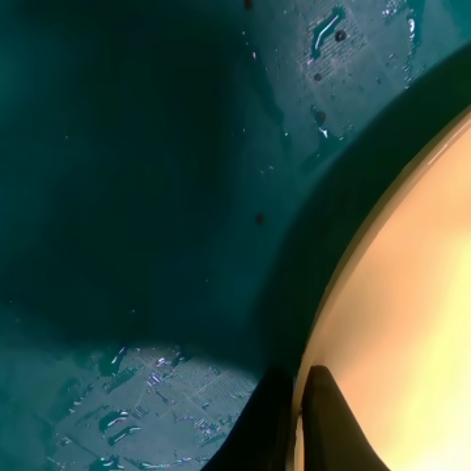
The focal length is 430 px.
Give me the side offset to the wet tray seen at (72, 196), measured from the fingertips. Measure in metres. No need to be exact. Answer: Left by 0.04 metres.
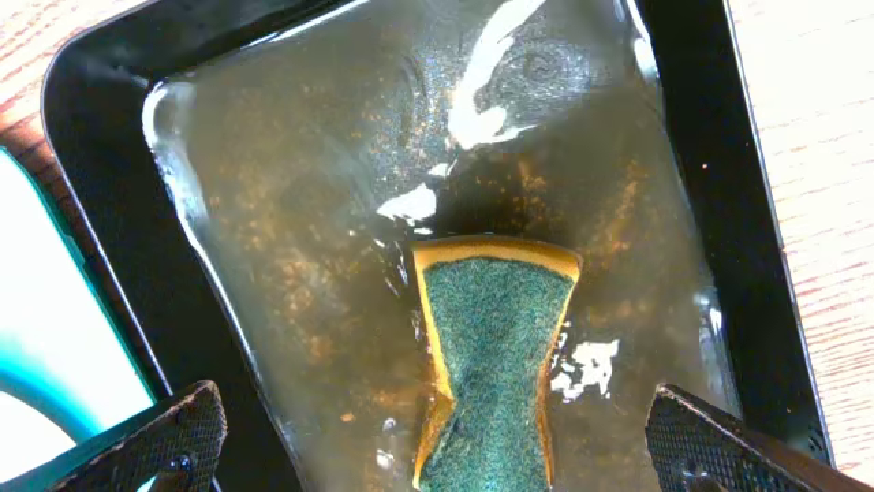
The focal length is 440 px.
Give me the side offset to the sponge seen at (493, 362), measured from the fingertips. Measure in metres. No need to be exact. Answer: Right by 0.02 metres.
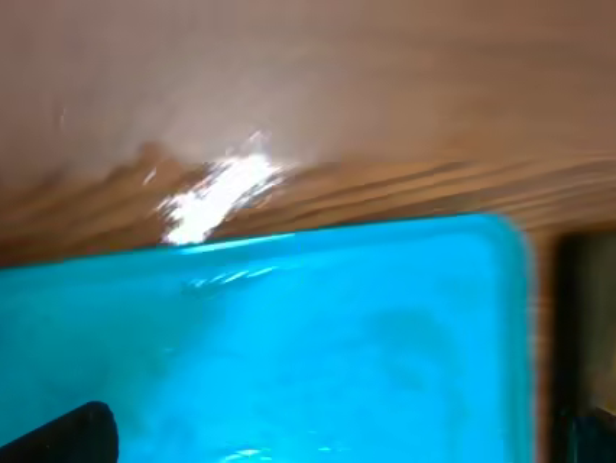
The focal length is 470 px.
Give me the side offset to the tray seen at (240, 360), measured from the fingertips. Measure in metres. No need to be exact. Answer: Left by 0.07 metres.
